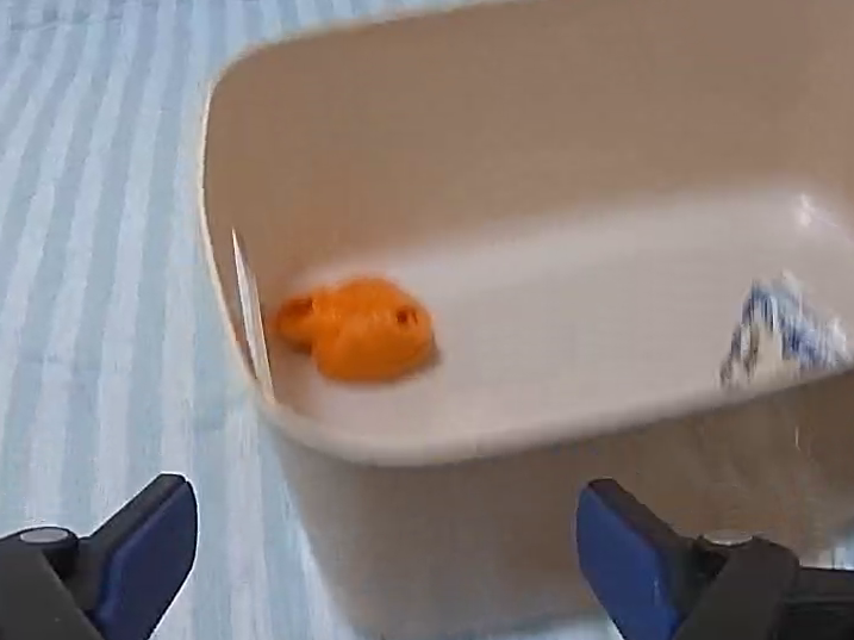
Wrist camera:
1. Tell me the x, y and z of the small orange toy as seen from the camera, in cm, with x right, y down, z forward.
(-1.2, 1.8, 33.2)
